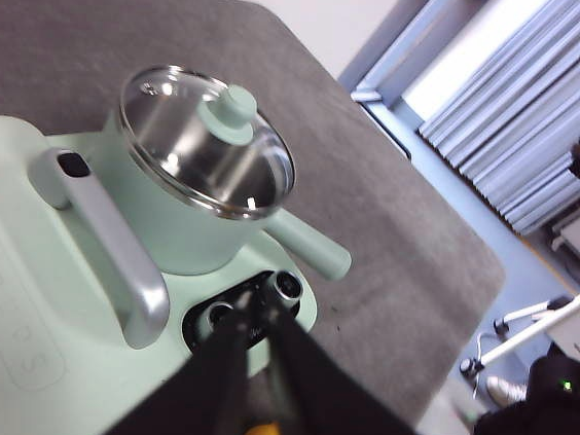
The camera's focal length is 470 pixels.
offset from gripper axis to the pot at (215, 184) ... left 0.032m and down 0.033m
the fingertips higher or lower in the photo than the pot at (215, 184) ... lower
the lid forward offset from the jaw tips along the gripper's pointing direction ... 0.244m
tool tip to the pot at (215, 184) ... 0.215m
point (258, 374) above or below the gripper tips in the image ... below
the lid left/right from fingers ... left 0.048m
